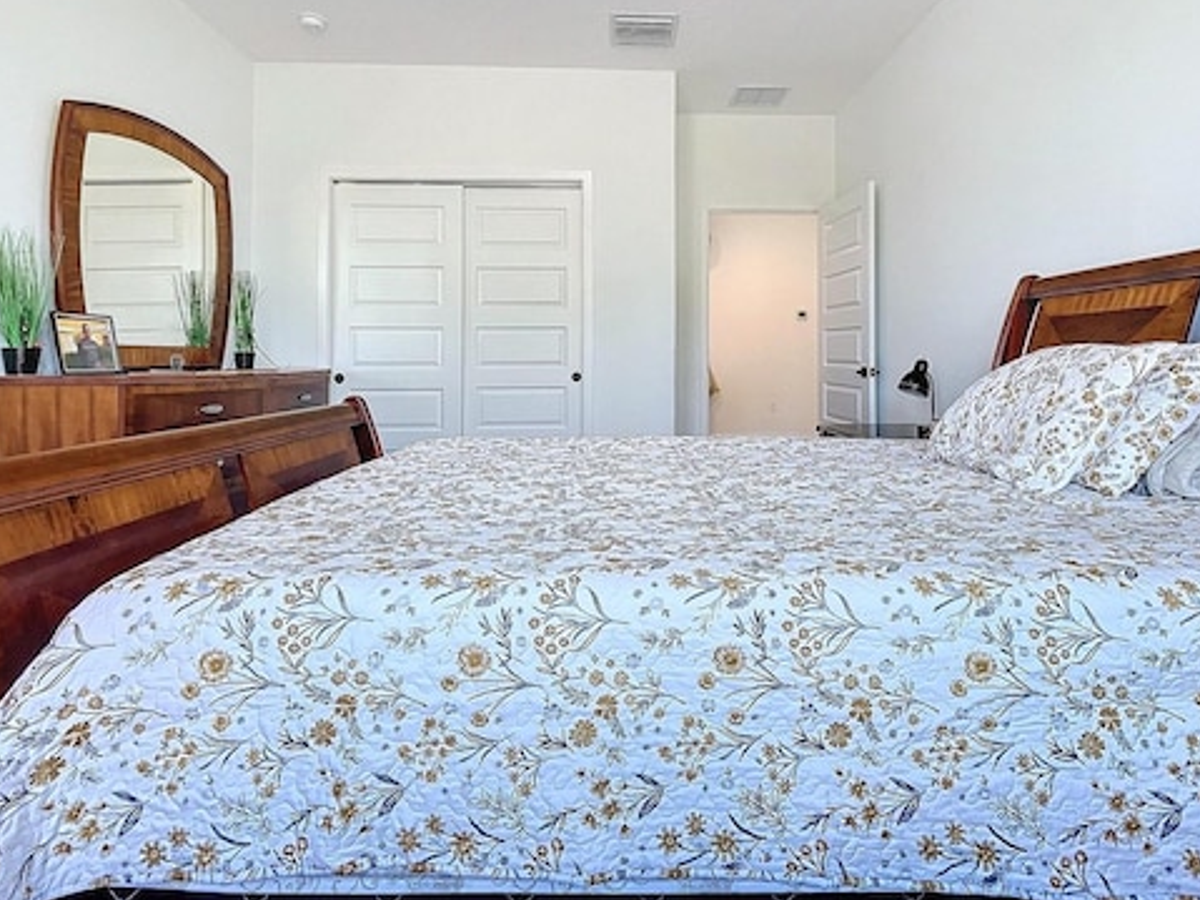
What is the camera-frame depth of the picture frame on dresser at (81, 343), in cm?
270.5
